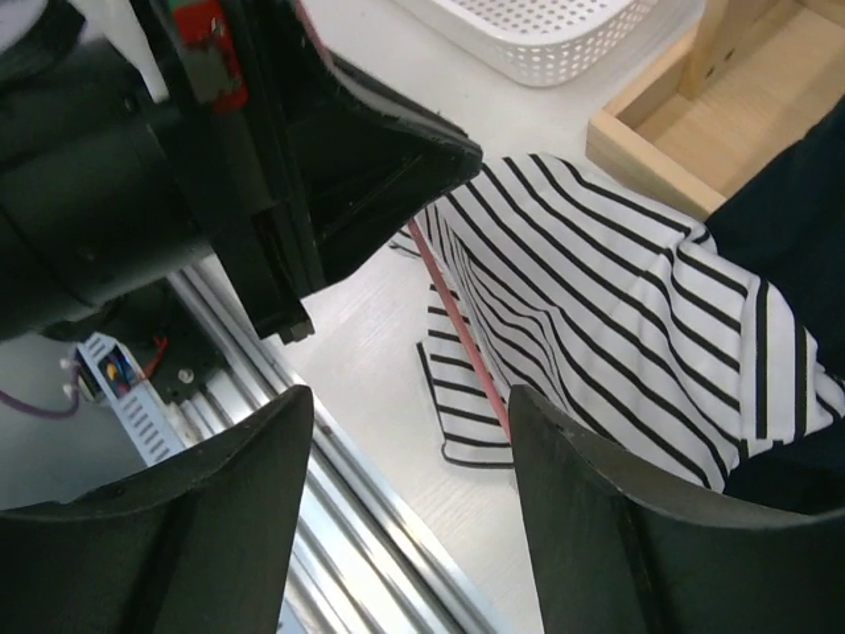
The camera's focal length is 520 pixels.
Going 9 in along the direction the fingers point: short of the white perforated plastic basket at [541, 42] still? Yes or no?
Yes.
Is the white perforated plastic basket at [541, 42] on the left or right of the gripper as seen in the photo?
Right.
